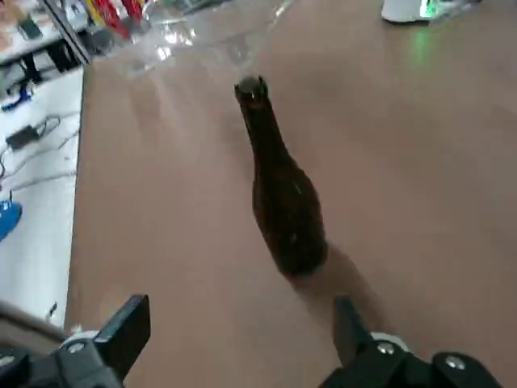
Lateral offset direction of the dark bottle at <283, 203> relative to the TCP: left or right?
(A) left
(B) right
(B)

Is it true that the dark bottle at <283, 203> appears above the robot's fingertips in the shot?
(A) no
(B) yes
(B)

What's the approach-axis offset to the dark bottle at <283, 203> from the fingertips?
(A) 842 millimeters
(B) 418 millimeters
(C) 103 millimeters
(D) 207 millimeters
(D)

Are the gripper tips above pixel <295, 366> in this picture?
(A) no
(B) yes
(B)

